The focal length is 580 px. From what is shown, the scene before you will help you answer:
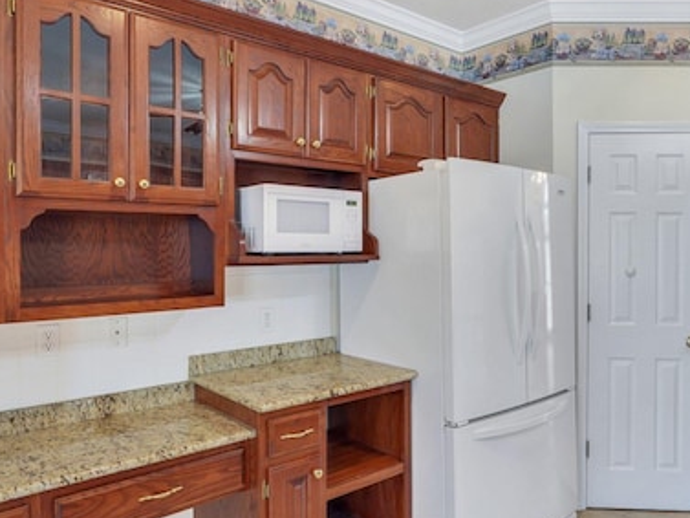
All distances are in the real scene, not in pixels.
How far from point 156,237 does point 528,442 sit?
5.93 ft

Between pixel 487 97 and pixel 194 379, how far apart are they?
6.85 feet

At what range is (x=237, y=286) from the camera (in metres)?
2.67

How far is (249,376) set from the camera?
2.54m

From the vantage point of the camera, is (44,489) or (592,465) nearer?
(44,489)

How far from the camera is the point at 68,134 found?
1991mm

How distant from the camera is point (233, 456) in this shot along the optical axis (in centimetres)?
213

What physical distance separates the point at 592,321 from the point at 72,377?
2397mm

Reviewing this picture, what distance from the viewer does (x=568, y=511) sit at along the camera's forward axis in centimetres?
273

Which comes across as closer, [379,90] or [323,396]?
[323,396]

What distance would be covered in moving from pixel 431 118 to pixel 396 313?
3.40ft

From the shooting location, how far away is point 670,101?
9.34 feet

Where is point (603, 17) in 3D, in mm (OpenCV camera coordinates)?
(1376, -1293, 2873)

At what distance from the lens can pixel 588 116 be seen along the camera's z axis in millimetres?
2927

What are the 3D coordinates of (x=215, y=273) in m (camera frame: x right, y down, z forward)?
(-0.48, 0.05, 2.30)

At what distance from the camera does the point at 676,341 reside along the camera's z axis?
2.86m

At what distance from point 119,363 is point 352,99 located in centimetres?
143

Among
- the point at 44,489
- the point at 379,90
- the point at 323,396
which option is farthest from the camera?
the point at 379,90

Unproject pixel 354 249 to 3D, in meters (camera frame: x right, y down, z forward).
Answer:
(0.05, -0.04, 2.56)

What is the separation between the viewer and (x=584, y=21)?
2.90m

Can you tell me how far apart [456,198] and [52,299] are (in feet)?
4.90

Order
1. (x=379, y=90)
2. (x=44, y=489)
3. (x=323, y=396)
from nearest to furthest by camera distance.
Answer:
(x=44, y=489), (x=323, y=396), (x=379, y=90)

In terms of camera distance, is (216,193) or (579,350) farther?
(579,350)
